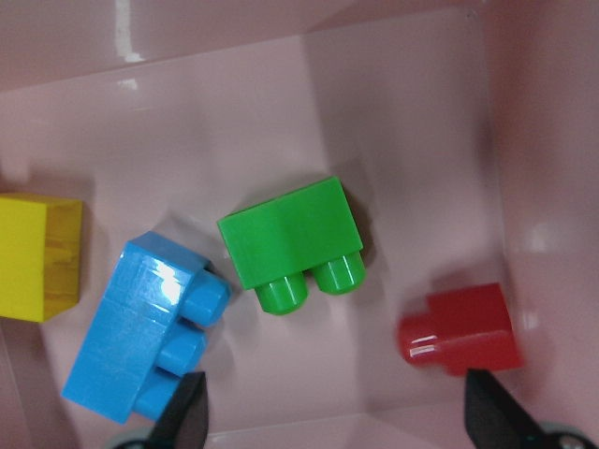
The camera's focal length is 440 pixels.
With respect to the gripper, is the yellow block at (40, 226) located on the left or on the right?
left
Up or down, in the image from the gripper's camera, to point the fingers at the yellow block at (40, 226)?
up
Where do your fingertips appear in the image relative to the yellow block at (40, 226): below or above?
below
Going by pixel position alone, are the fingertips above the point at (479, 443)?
yes
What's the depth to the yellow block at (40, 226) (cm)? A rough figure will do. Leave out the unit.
22
